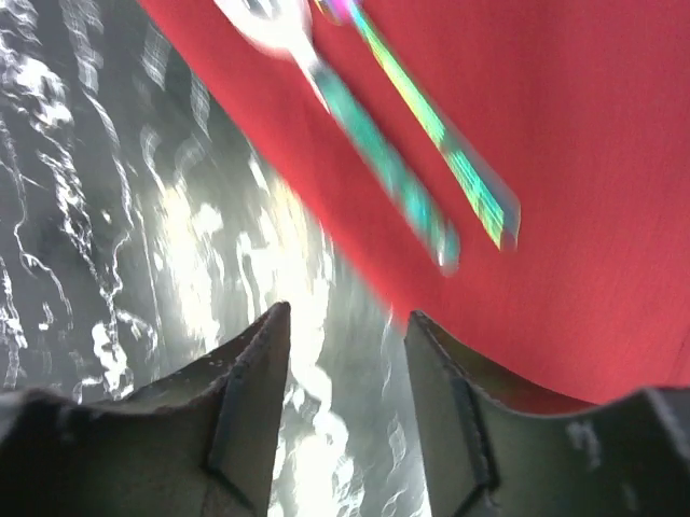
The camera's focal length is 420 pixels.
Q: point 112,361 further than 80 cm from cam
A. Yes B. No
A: B. No
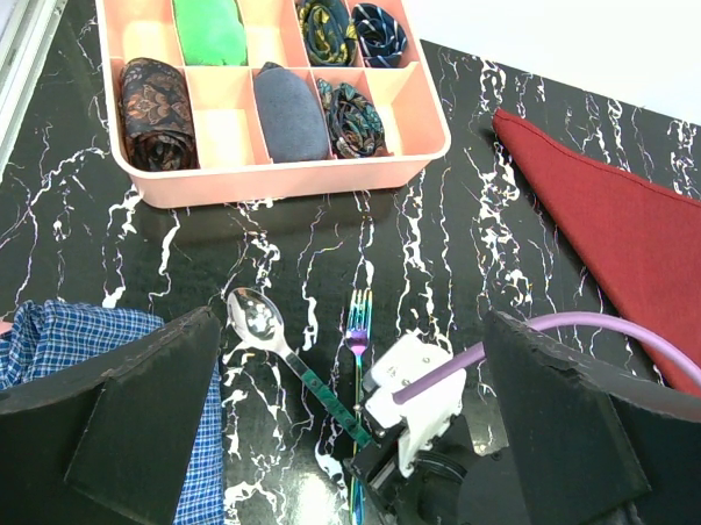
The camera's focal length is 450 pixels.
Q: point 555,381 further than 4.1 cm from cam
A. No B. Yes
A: B. Yes
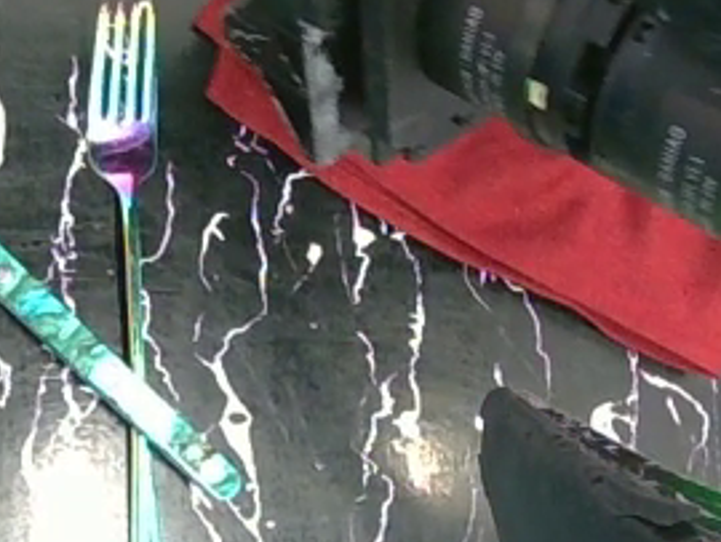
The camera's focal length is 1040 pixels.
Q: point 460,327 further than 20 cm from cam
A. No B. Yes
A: B. Yes
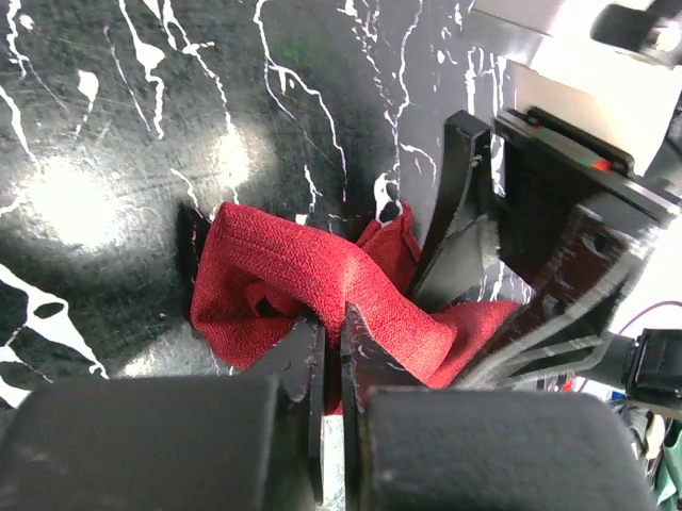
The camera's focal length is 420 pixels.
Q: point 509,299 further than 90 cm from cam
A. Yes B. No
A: B. No
